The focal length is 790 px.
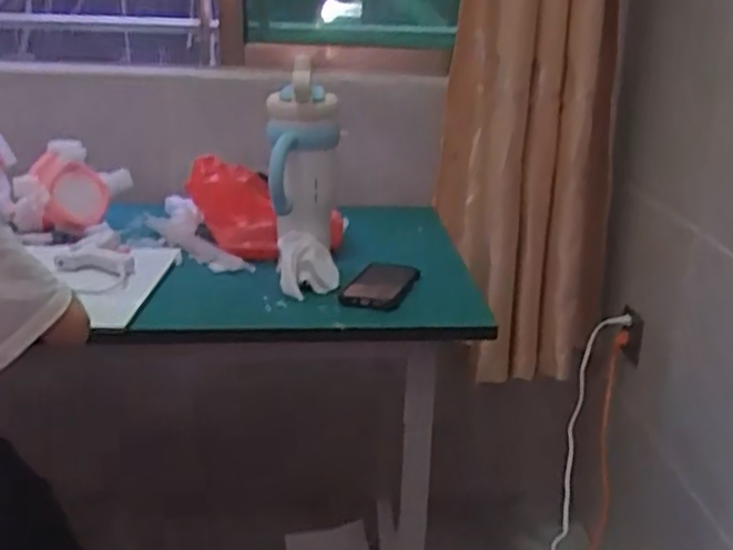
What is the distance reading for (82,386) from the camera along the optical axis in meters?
1.629

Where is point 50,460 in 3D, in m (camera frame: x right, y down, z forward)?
(-0.690, 0.406, 1.749)

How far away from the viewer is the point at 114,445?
1.752m

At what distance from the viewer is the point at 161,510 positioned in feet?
6.172

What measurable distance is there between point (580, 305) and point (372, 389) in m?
0.480

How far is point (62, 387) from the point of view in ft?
5.330

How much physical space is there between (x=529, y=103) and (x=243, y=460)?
1.035m

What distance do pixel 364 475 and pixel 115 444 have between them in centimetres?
56.9

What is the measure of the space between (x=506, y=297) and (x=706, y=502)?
0.598m

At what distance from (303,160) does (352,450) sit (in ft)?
3.052

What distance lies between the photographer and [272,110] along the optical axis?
3.638 feet

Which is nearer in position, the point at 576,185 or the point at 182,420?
the point at 576,185

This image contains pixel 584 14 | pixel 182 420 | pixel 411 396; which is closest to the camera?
pixel 411 396

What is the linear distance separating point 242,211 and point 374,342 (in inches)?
13.54

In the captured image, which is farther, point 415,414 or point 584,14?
point 584,14

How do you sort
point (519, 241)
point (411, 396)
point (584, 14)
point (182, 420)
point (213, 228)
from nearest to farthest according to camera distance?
1. point (411, 396)
2. point (213, 228)
3. point (584, 14)
4. point (519, 241)
5. point (182, 420)

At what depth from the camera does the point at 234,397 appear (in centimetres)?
171.6

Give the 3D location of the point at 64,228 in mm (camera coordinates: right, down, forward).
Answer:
(-478, -73, 1268)

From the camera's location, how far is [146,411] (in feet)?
5.634

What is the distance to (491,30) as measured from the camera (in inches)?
56.79

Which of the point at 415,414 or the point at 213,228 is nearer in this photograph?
the point at 415,414

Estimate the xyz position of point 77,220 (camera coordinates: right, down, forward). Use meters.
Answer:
(-0.452, -0.086, 1.249)

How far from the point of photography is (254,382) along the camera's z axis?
1692 millimetres
